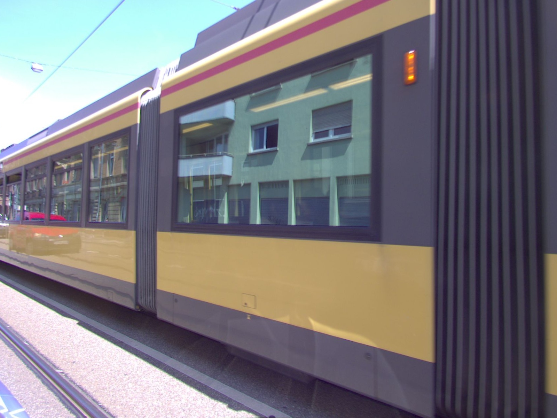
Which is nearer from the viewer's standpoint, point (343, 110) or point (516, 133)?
point (516, 133)

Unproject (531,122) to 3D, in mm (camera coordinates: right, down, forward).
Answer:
(1209, -404, 1718)

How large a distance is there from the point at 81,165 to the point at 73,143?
0.46m

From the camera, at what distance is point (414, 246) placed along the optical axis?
4710 mm

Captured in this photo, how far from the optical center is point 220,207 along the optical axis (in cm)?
312

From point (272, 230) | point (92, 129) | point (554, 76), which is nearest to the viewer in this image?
point (554, 76)

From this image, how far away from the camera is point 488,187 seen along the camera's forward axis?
185 centimetres

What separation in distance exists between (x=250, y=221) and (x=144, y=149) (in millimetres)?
2328

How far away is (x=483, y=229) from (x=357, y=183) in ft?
2.65

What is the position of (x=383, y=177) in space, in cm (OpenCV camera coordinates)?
(78, -23, 262)

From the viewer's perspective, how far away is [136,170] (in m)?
4.37

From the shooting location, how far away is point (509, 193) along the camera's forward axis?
1.77 metres

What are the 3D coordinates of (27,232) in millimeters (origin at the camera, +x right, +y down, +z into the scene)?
(-5353, 494, 7176)

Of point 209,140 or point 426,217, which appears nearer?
point 426,217

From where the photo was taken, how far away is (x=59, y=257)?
583 cm

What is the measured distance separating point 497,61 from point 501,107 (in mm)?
317

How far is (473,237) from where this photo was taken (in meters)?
1.80

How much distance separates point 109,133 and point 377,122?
11.9 ft

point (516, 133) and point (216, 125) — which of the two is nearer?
point (516, 133)

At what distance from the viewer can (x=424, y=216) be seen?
2143 mm

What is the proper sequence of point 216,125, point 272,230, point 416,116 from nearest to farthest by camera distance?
point 272,230 → point 216,125 → point 416,116

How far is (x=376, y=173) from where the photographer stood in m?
2.57

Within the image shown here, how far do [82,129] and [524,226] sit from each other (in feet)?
18.9
